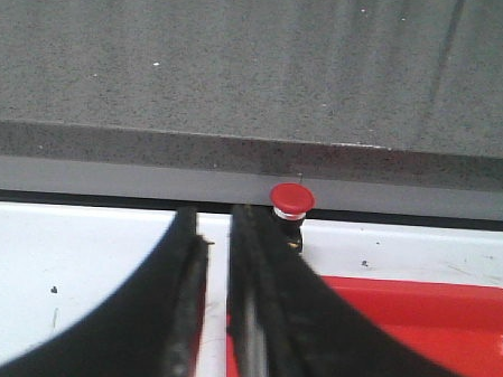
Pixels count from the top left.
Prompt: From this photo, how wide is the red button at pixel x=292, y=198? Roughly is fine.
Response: About 38 millimeters.

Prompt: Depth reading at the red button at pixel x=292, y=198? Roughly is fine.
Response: About 484 millimeters.

